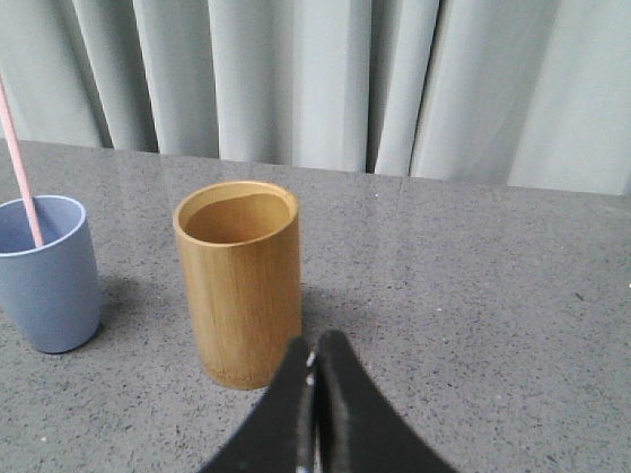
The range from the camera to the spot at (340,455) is 7 cm.
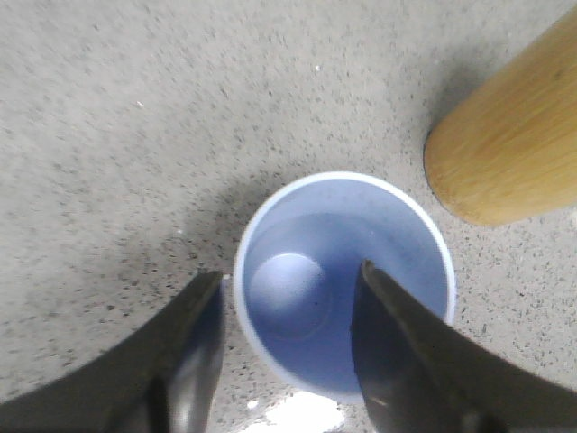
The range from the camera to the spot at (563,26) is 18 cm.
